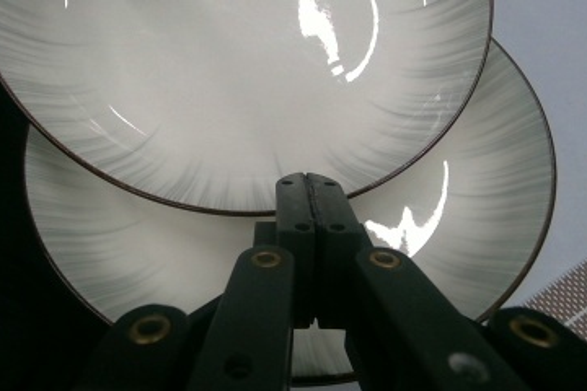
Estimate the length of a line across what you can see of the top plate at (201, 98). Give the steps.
True size ≈ 14.2 cm
Edge pixels: (23, 106), (462, 106)
Size in the image = 462 − 23 = 439 px
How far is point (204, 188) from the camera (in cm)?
13.1
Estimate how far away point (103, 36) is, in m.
0.144
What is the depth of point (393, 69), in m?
0.156
